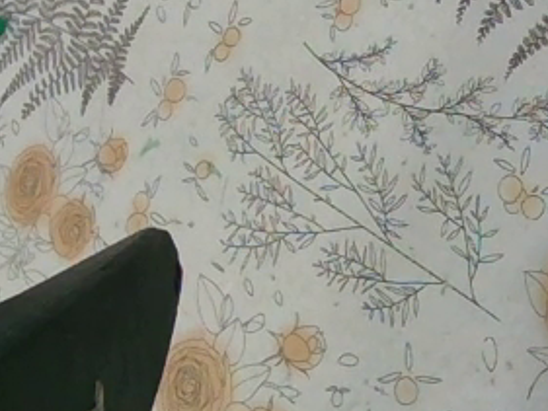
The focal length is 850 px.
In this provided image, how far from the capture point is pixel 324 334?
31.3 centimetres

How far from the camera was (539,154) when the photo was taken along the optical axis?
27.1 centimetres

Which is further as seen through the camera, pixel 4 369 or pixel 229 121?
pixel 229 121

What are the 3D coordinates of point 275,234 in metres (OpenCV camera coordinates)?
(0.002, 0.011, 0.335)

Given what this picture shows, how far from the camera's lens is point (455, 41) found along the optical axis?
0.30 metres

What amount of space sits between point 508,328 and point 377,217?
0.07m

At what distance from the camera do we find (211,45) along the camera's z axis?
0.38m

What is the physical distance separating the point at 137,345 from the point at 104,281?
0.68 inches

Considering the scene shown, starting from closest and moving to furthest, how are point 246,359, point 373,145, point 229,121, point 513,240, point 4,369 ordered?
point 4,369, point 513,240, point 373,145, point 246,359, point 229,121

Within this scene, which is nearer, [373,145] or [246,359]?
[373,145]

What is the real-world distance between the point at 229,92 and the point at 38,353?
10.57 inches

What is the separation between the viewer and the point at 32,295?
11.7 centimetres

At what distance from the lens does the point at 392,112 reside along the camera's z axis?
12.21 inches

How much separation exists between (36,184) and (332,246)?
181 mm

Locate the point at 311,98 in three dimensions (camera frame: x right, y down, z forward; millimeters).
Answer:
(15, -43, 335)

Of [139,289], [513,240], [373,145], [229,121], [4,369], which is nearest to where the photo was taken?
[4,369]

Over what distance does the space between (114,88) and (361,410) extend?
19.9cm

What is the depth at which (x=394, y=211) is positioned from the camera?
0.30m

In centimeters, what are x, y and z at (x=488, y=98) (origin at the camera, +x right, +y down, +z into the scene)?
(7.5, -3.7, 28.5)

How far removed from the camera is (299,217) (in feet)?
1.08

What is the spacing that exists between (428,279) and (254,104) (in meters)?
0.11

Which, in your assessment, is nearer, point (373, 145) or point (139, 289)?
point (139, 289)

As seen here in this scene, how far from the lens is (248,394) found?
330mm
